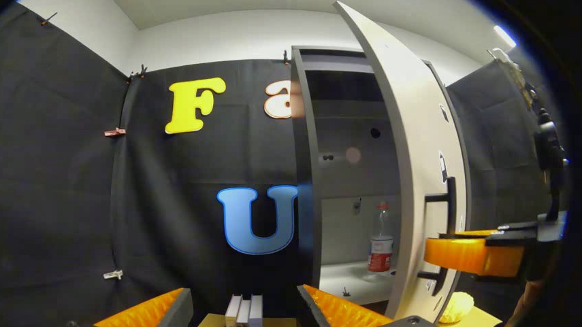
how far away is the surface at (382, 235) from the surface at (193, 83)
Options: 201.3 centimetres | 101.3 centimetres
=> 101.3 centimetres
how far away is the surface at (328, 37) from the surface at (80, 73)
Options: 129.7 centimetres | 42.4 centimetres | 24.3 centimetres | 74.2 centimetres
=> 129.7 centimetres
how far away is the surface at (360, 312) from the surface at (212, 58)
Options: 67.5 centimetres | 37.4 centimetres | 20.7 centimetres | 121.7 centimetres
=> 121.7 centimetres
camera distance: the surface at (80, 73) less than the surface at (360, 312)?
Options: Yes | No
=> No
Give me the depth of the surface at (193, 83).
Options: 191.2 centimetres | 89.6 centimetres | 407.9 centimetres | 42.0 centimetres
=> 89.6 centimetres
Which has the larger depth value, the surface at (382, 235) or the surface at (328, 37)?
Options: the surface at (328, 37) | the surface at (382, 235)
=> the surface at (328, 37)
